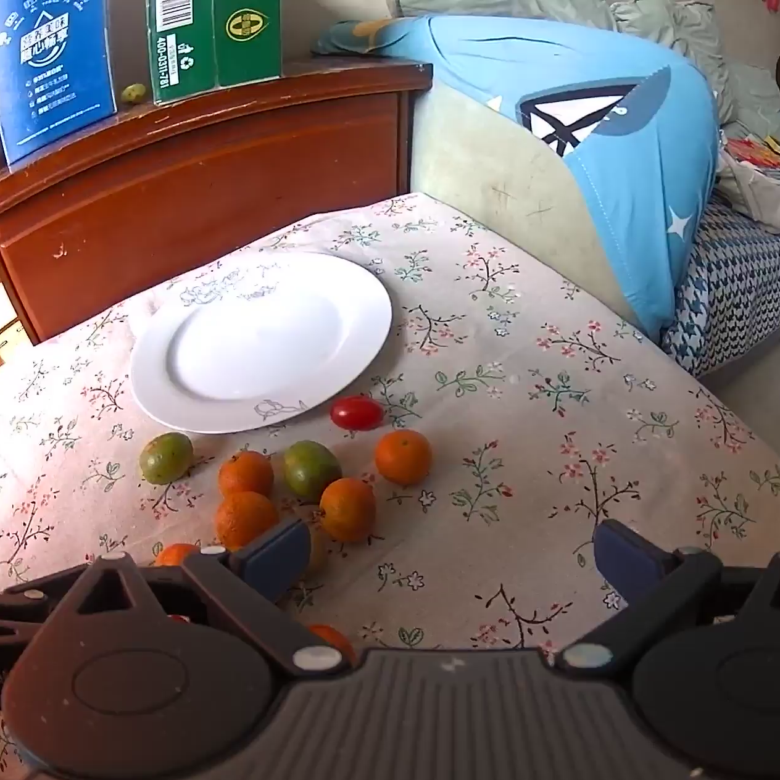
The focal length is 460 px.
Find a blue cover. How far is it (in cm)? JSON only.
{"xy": [627, 112], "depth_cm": 25.0}
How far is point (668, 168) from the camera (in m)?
0.256
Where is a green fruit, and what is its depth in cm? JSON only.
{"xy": [168, 455], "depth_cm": 22.5}
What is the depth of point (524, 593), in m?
0.208
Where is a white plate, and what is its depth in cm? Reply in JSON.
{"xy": [257, 344], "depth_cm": 31.3}
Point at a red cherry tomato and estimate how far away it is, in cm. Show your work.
Location: (356, 413)
Edges: (330, 413), (383, 413)
Size in the image = 383 − 330 = 53 px
Real size ≈ 3.2 cm
Depth = focal length × real size / size in the image = 460 × 3.2 / 53 = 27.8 cm
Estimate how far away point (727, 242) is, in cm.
42.4
